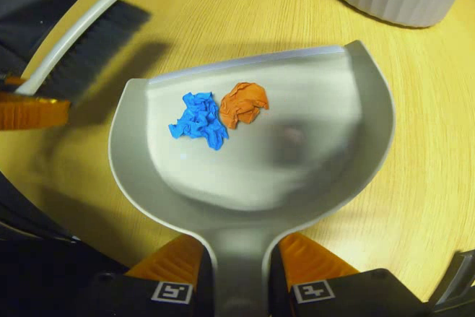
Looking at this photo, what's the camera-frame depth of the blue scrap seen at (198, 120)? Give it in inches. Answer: 7.3 inches
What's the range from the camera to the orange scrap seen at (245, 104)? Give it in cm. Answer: 17.9 centimetres
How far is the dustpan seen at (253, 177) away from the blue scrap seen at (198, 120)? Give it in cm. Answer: 6.7 centimetres
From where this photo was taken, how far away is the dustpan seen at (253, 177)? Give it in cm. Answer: 16.2 centimetres
